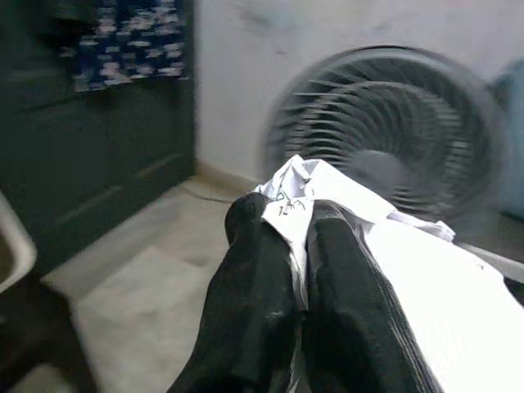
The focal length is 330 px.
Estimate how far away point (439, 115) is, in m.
0.340
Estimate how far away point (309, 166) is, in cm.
9.8
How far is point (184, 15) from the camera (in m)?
1.059
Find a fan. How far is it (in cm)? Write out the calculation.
Location: (399, 118)
Endpoints: (285, 94), (498, 159)
Size in the image = sqrt((498 - 285)^2 + (159 - 94)^2) = 223 px
Physical size ≈ 23.0 cm
Distance = focal length * physical size / size in the image = 330 * 23.0 / 223 = 34.0 cm
